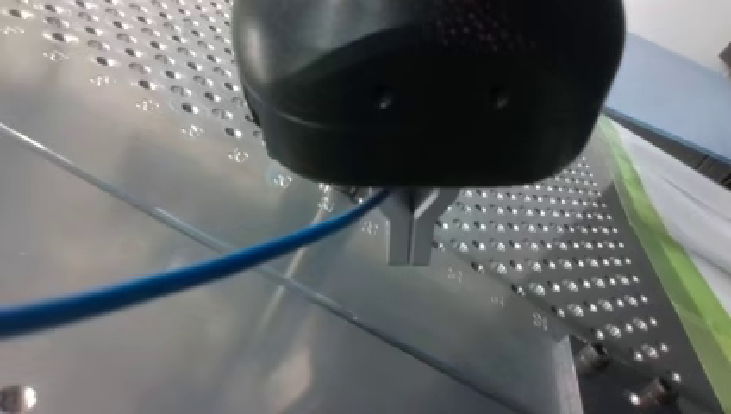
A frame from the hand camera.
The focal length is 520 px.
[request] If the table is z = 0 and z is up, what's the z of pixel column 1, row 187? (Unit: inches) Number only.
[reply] 0.0
